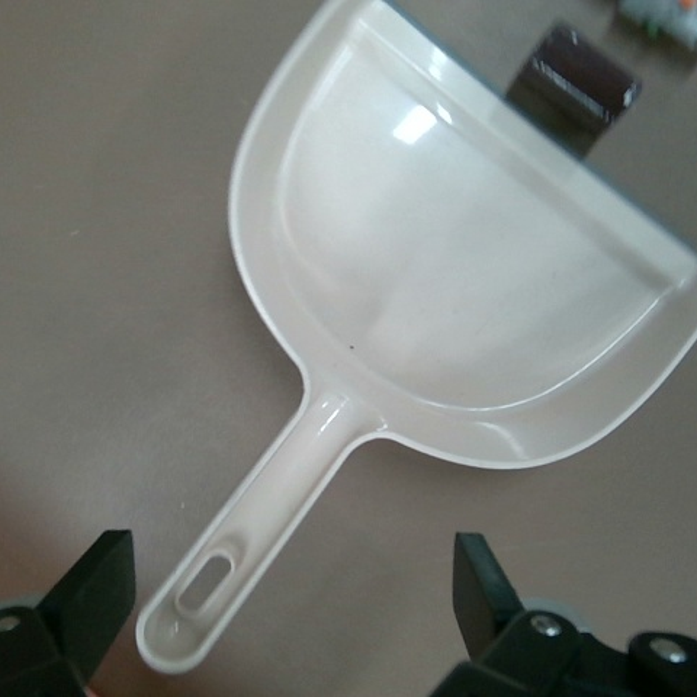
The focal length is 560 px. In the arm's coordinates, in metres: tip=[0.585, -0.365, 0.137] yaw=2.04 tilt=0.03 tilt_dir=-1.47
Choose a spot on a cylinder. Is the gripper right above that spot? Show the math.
Cylinder: pixel (581, 87)
Where the gripper would land: (308, 492)
Gap right in the picture: about 0.126 m
Gap up in the picture: about 0.175 m
Picture right, in the arm's axes = (cos(yaw), sin(yaw)) = (cos(2.04), sin(2.04)) = (-0.452, 0.892)
Picture up, in the arm's axes = (-sin(yaw), cos(yaw)) = (-0.892, -0.452)
Move = gap right * picture right + gap up * picture up = 0.126 * (-0.452, 0.892) + 0.175 * (-0.892, -0.452) = (-0.213, 0.033) m
Target = tip + move = (0.585, -0.365) + (-0.213, 0.033) = (0.372, -0.332) m
Distance to move = sqrt((-0.213)^2 + 0.033^2) = 0.216 m
Lined up (within 0.02 m)? 0.216 >= 0.02, so no
